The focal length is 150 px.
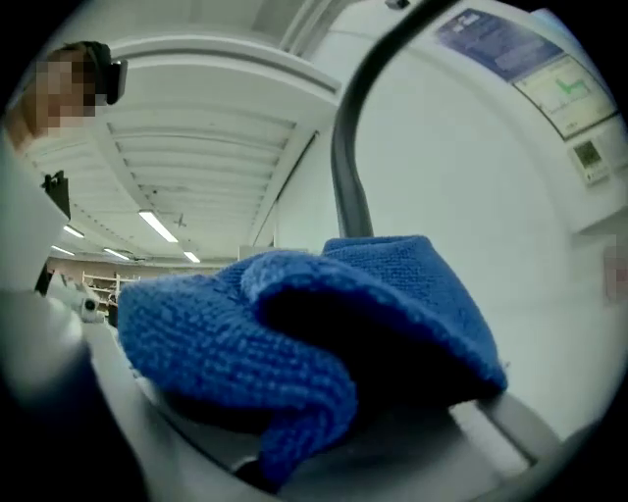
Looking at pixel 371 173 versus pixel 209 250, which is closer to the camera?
pixel 371 173

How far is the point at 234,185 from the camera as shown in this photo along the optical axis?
1.646 meters

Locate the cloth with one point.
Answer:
(293, 325)

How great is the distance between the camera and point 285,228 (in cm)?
146.9

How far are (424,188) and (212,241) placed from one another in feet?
13.024

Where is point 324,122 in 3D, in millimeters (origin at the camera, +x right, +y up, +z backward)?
(68, 844, -804)

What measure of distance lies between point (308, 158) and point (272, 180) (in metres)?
0.734

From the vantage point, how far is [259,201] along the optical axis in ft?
6.766

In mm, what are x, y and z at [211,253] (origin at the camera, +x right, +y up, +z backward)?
(-3151, -135, -4028)

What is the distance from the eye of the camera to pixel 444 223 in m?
0.336

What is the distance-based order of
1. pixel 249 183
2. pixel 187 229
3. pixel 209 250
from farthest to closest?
pixel 209 250, pixel 187 229, pixel 249 183

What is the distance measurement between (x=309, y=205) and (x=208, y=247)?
3.799 m

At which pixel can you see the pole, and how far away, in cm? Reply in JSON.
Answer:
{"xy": [349, 166], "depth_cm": 12.4}

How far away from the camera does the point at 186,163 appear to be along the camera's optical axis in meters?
1.127

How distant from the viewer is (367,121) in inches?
21.94

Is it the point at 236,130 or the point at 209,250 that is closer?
the point at 236,130

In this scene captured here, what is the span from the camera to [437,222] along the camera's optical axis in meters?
0.356

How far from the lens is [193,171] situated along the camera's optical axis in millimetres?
1253

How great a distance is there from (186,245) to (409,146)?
4.365m
